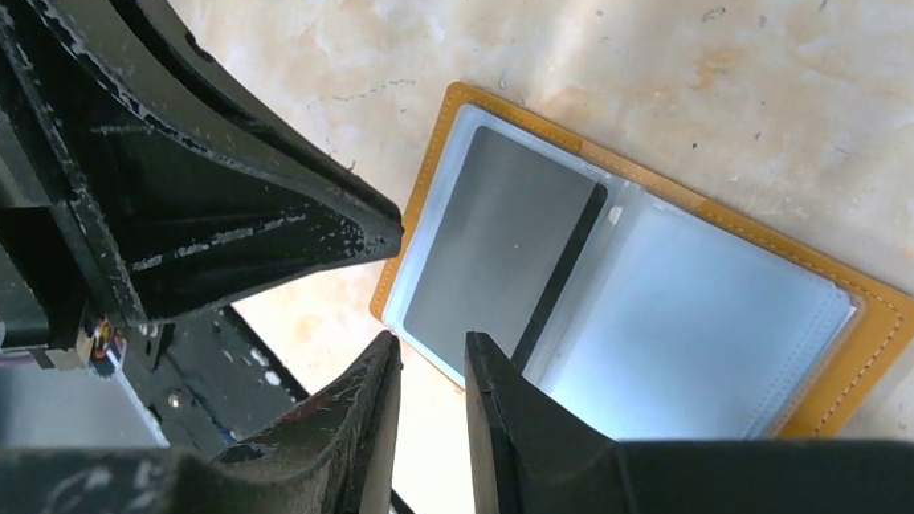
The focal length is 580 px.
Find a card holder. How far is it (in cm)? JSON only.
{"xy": [700, 331], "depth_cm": 16.0}
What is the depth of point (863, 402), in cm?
14.6
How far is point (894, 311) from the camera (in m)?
0.139
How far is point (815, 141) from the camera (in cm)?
14.8
